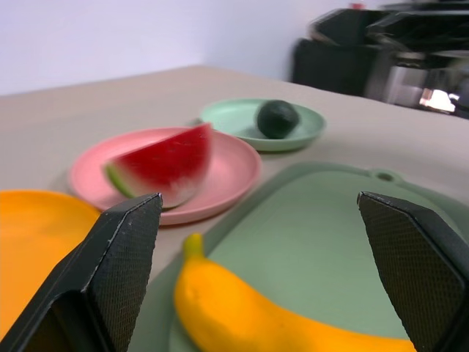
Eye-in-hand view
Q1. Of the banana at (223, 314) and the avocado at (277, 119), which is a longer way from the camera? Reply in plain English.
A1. Depth comparison of the banana at (223, 314) and the avocado at (277, 119): the farther is the avocado.

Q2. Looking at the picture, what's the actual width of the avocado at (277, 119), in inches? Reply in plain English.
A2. Measured across, the avocado at (277, 119) comes to 2.1 in.

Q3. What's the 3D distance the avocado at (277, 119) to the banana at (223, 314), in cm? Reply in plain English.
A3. The distance of the avocado at (277, 119) from the banana at (223, 314) is about 30.2 cm.

